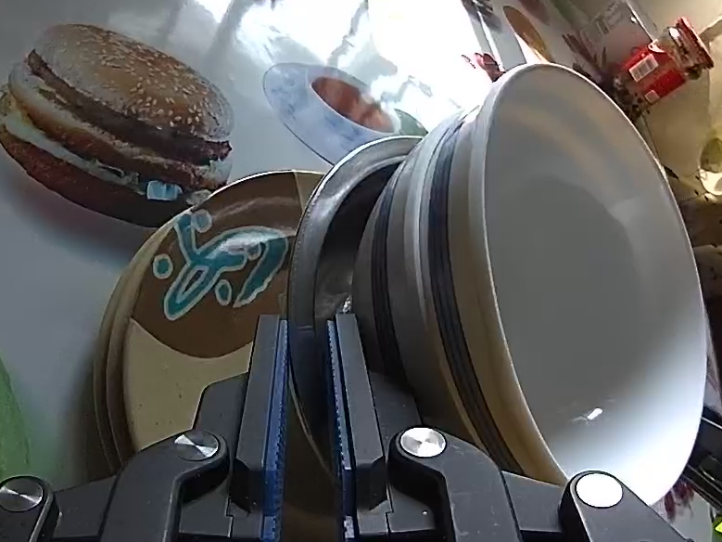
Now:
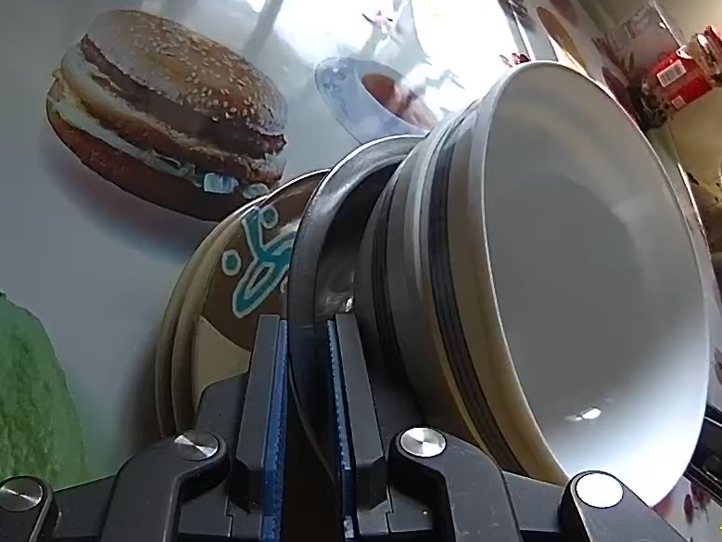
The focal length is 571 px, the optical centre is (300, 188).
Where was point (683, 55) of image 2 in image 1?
[655, 48]
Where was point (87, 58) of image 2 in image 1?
[34, 72]
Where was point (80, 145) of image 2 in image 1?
[25, 157]
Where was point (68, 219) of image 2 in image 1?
[13, 228]
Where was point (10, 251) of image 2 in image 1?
out of view
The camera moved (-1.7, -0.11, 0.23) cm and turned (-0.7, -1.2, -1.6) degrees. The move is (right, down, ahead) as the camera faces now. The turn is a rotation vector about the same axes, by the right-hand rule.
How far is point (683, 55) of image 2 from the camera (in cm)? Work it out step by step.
In image 1: (655, 48)
Lens distortion: too large to triangulate
Estimated depth ≈ 50.6 cm
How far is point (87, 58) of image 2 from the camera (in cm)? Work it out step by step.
In image 1: (34, 72)
Lens distortion: too large to triangulate
Estimated depth ≈ 19.3 cm
